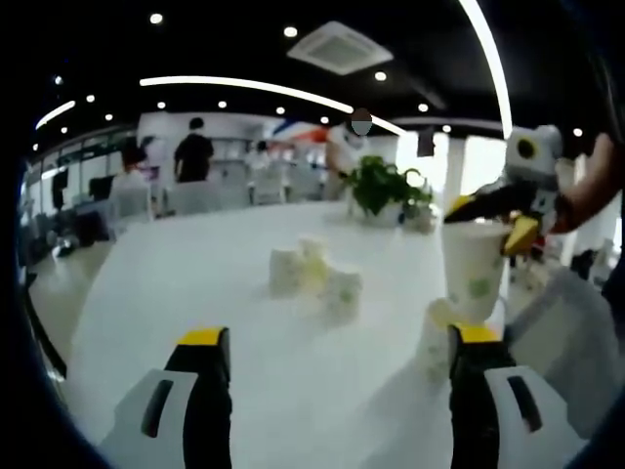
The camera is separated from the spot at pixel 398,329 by 28.4 centimeters.
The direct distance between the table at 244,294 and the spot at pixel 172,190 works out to 90.4 centimeters.
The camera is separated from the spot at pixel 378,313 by 32.1 centimeters.
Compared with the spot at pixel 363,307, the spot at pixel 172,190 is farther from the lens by 48.0 centimeters.
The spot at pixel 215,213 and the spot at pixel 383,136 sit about 597.7 centimeters from each other.
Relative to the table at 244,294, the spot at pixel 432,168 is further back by 440.6 centimeters.
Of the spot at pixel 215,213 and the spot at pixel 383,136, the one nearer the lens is the spot at pixel 215,213.
